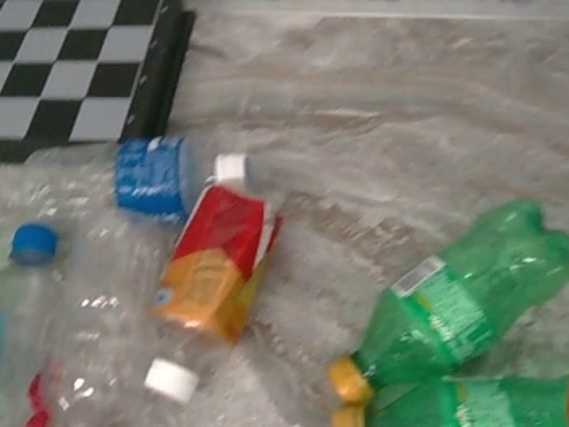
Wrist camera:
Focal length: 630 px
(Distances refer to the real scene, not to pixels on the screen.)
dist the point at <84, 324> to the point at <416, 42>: 34.7 cm
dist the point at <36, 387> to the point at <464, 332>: 25.1 cm
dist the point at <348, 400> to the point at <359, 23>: 32.9 cm
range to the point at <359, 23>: 55.1 cm
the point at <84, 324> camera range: 38.5 cm
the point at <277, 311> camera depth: 43.2 cm
